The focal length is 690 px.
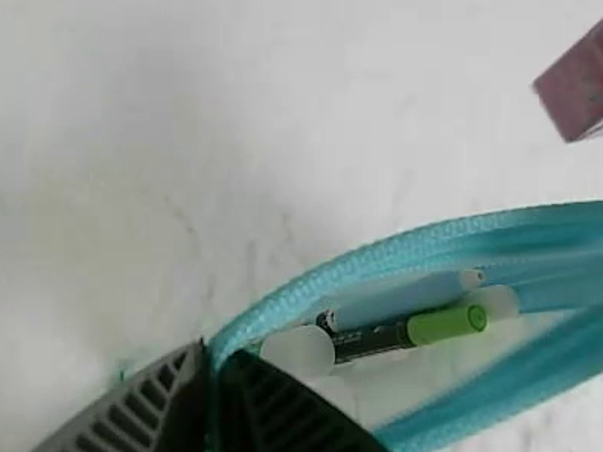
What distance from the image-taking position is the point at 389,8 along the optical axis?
409mm

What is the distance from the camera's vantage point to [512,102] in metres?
0.39

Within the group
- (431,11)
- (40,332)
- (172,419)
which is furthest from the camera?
(431,11)

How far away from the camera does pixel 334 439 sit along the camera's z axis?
10.7cm

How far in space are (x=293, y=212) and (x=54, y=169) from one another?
0.13 meters

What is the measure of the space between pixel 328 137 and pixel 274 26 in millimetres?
78

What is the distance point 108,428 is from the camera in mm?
105

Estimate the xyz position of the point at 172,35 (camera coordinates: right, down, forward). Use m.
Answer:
(-0.074, -0.110, 0.394)

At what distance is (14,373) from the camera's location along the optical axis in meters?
0.32

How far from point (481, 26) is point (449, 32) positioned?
0.063 ft

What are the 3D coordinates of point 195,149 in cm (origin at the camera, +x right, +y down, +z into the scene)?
(-5.7, -4.1, 36.9)

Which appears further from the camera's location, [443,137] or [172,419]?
[443,137]

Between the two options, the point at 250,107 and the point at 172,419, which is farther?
the point at 250,107

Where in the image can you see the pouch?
[520,229]

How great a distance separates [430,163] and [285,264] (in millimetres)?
96

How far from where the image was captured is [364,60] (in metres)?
0.40

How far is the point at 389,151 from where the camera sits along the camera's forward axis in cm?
37.6

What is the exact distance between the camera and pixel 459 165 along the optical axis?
37.5 cm
